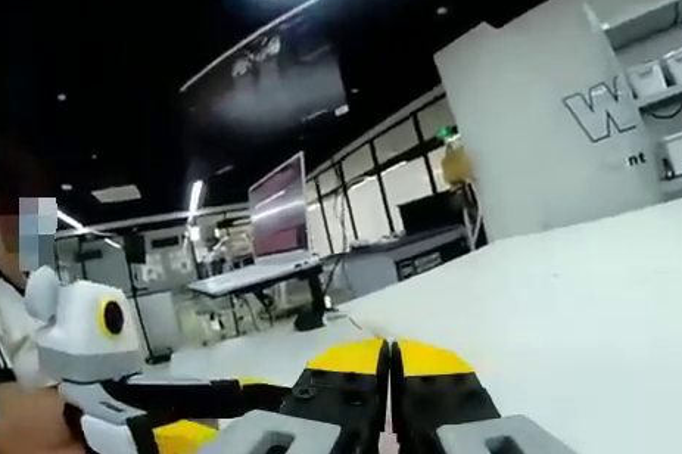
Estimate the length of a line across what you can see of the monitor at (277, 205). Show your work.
True span ≈ 22.0 cm
Endpoints: (275, 168), (280, 252)
Span in the image = √((280 − 275)² + (252 − 168)²) = 84 px
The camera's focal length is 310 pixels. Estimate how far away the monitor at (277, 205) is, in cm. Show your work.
Depth = focal length × true span ÷ span in the image = 310 × 22.0 ÷ 84 = 81.2 cm
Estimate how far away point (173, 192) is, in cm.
479.1
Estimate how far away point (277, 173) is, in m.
0.787
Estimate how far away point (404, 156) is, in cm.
436.5
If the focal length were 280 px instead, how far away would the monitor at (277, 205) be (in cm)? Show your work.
Depth = focal length × true span ÷ span in the image = 280 × 22.0 ÷ 84 = 73.3 cm
